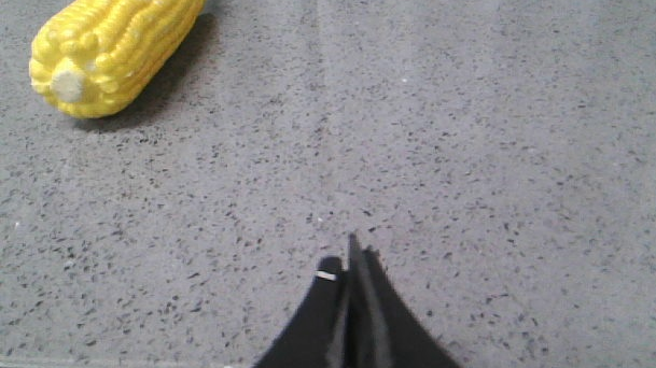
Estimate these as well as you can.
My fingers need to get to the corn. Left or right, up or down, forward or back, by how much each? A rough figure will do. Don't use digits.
Left four inches; up one inch; forward five inches
